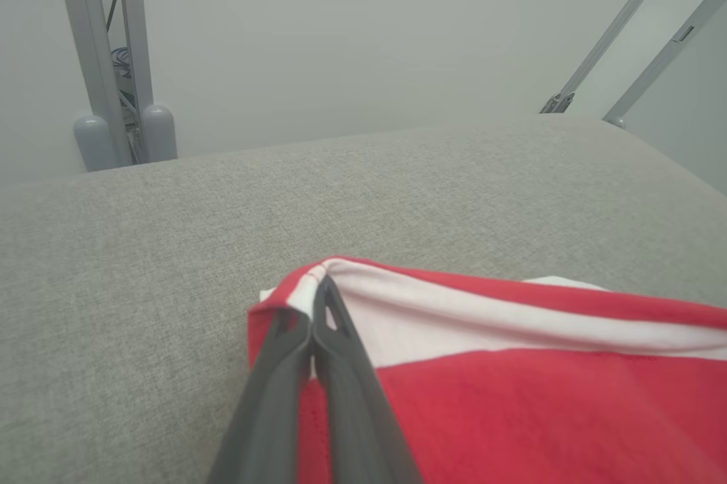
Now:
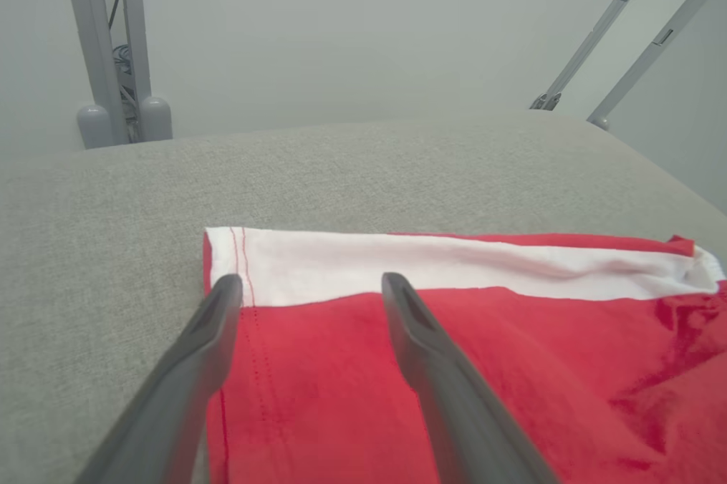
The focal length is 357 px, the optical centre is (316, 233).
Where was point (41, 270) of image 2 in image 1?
[32, 344]
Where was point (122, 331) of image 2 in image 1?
[136, 430]
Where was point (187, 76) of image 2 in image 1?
[191, 81]
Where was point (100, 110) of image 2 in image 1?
[99, 121]
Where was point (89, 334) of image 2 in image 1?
[94, 436]
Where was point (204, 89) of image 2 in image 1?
[209, 95]
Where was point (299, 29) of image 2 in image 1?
[311, 30]
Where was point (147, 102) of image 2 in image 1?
[149, 110]
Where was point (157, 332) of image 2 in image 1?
[180, 428]
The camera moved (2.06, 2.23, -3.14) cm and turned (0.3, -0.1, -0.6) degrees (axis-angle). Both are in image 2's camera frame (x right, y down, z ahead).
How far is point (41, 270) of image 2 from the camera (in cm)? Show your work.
In image 1: (32, 344)
Lens distortion: too large to triangulate
Estimated depth ≈ 15.2 cm
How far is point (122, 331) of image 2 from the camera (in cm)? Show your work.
In image 1: (136, 430)
Lens distortion: small
With the camera's turn undone = (136, 430) rotated by (-0.3, 0.1, 0.6) degrees = (134, 430)
Parallax in y = 430 - 331 = 99 px
Pixels from centre = 430 - 233 = 197 px
Depth = (focal length · move down - pixels from centre · move ahead) / parallax = (357 · 2.23 - 197 · (-3.14)) / 99 = (796.11 - (-618.58)) / 99 = 1414.69 / 99 = 14.3 cm
